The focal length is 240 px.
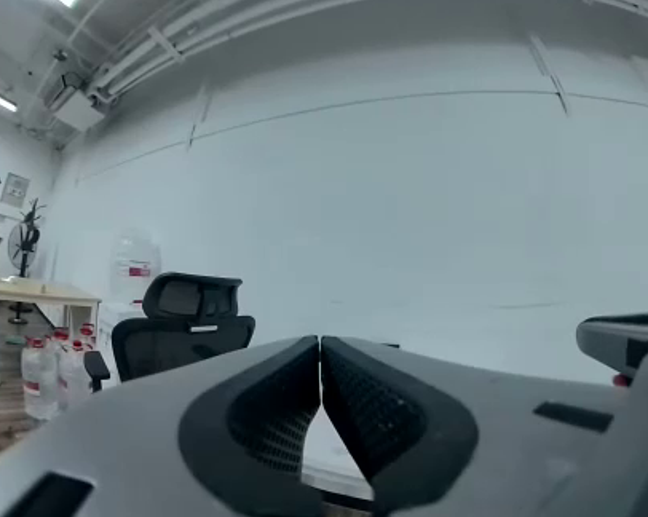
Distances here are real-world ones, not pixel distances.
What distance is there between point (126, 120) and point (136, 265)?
2387 millimetres

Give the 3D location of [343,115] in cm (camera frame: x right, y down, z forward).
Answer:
(11.9, -81.8, 122.8)

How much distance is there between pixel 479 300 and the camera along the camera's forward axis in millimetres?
916

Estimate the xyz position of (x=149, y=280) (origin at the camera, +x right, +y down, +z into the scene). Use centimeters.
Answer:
(-127.0, 19.5, 154.8)

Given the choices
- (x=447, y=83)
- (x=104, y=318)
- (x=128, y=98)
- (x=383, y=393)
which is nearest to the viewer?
(x=383, y=393)

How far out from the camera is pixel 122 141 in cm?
220.7

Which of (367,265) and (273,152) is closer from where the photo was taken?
(367,265)

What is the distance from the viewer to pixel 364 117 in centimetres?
118.3

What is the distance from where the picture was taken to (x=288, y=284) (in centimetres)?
121.6

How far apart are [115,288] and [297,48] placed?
2.25 metres

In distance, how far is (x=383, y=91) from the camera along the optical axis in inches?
45.77

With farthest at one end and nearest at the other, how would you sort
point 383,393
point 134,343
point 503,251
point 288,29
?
point 288,29 > point 503,251 > point 134,343 > point 383,393

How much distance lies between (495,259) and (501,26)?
158.8cm

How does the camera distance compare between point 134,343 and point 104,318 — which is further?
point 104,318

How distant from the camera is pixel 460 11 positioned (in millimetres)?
1035

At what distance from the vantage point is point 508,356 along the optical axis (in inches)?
33.34

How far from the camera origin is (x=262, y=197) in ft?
4.40

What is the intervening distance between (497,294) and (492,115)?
0.88 metres

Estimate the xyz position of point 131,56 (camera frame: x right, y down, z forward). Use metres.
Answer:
(-1.707, -1.694, 1.291)

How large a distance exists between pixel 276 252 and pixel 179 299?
24.14 inches

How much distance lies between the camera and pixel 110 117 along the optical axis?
2592 millimetres

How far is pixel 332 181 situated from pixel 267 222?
430 mm

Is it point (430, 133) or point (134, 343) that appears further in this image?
point (430, 133)
